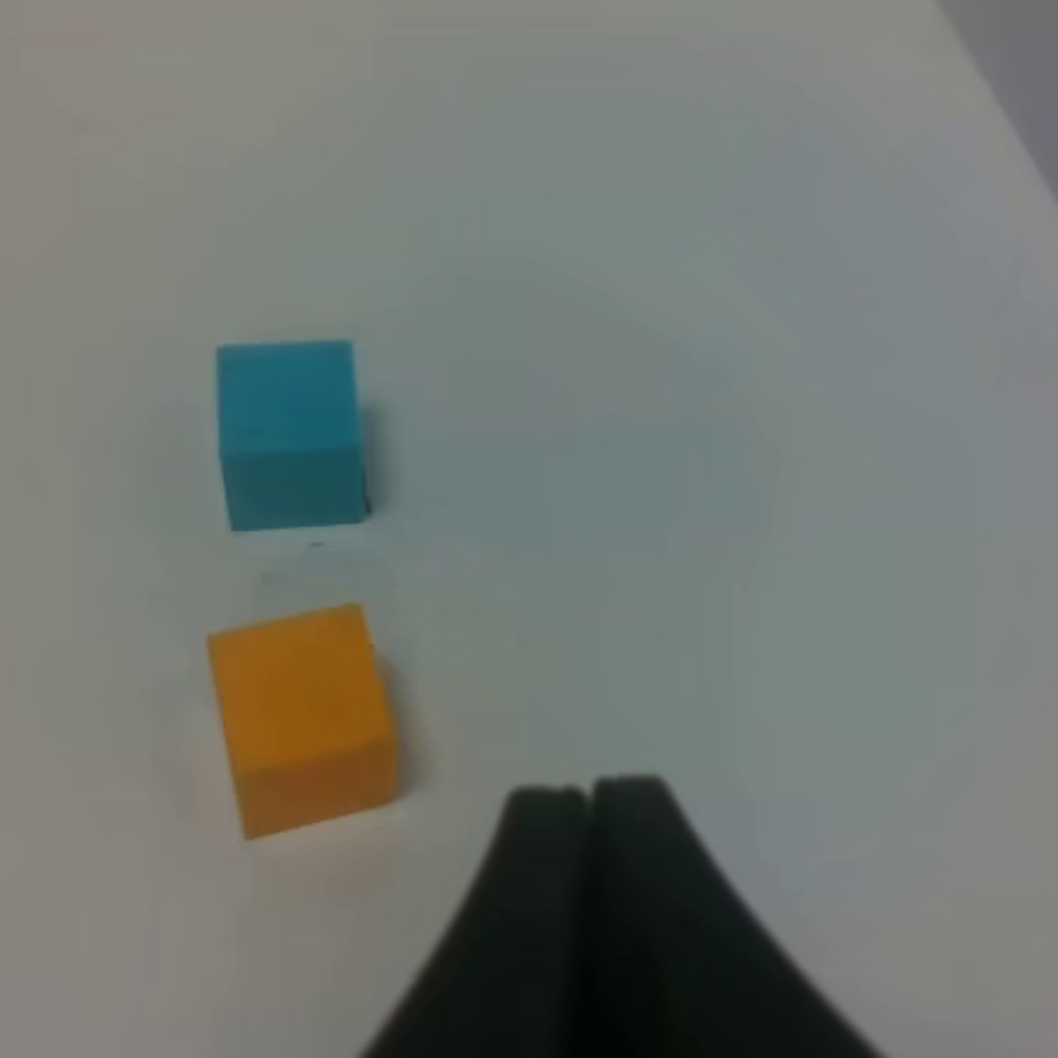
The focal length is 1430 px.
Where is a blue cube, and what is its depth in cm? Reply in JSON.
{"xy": [285, 398], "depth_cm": 42.0}
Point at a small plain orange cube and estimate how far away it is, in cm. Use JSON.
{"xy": [313, 746], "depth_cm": 35.0}
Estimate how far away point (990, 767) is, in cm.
41.0
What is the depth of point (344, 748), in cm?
35.2
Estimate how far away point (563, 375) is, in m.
0.490
